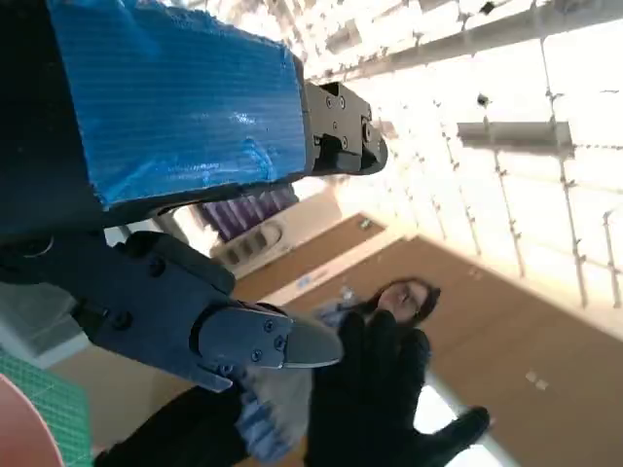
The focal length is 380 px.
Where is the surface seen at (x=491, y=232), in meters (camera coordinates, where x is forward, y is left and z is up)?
(3.491, -1.661, 0.036)

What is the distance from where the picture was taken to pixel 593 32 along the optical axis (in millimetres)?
2037

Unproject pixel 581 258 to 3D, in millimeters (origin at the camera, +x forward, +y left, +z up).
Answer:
(2677, -1922, -158)

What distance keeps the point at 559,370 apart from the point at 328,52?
3.892 m

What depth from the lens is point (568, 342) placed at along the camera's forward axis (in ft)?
7.051

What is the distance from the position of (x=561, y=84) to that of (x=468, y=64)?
766 mm

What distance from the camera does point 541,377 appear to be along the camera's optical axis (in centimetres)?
201.4

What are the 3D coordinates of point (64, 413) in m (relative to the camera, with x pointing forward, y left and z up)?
(0.455, 0.296, -0.215)

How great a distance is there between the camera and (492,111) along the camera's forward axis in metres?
2.906

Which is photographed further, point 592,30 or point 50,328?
point 592,30

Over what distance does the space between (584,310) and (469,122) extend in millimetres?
1678

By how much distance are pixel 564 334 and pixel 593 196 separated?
37.64 inches

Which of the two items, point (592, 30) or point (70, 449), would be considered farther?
point (592, 30)

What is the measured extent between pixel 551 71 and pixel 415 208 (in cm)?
218.7

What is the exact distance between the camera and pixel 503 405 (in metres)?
1.960

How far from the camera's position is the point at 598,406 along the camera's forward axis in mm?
1796

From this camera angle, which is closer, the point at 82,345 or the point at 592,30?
the point at 82,345

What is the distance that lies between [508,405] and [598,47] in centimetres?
197.5

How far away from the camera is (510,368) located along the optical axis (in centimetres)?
213.0

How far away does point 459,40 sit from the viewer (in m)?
2.842

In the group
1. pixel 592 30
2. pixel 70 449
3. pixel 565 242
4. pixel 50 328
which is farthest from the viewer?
pixel 565 242

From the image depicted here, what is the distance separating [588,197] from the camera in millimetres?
2509

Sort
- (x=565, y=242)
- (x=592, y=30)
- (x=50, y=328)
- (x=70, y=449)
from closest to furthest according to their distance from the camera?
(x=70, y=449)
(x=50, y=328)
(x=592, y=30)
(x=565, y=242)
